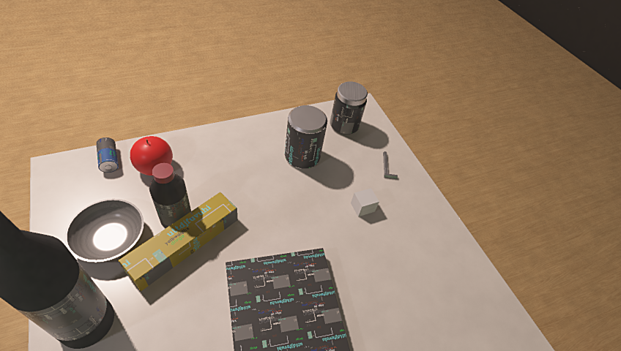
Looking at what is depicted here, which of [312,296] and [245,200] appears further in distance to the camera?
[245,200]

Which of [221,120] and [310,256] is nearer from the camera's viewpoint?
[310,256]

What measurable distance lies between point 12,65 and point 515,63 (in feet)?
9.313

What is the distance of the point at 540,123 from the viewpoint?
215.1cm

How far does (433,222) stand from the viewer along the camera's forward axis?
2.455ft

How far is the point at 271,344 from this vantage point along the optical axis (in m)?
0.557

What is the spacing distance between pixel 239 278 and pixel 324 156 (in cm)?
32.3

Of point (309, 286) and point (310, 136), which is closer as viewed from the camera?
point (309, 286)

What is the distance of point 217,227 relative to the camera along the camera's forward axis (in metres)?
0.662

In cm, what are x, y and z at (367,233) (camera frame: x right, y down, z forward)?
(10.5, 10.6, 71.7)

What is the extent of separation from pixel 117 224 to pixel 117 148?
0.589ft

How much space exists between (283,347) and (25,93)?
1946 millimetres

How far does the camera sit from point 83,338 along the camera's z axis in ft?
1.722

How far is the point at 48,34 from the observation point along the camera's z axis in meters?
2.142

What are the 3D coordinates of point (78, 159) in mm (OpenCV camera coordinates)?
(-439, -30, 745)

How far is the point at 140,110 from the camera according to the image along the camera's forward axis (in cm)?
186.9

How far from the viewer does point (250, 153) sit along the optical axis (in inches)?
31.64
